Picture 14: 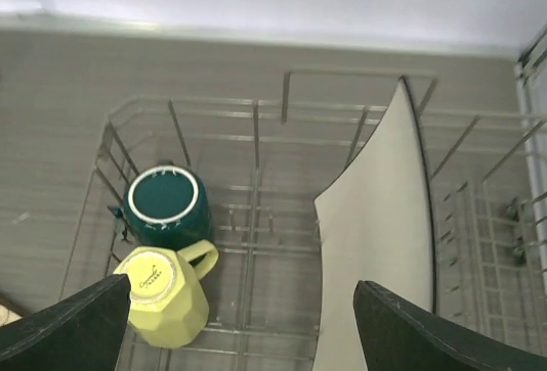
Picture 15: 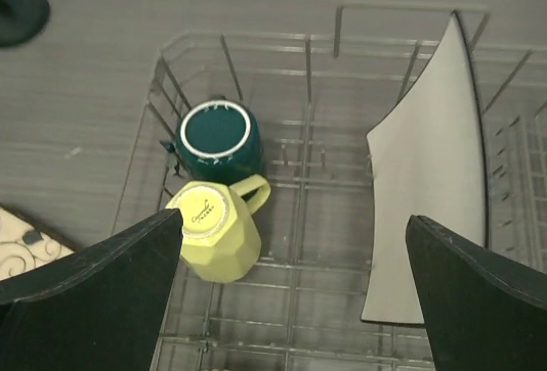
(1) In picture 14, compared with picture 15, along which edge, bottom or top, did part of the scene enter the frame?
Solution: top
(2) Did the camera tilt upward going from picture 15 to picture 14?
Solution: yes
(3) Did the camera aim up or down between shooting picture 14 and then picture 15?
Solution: down
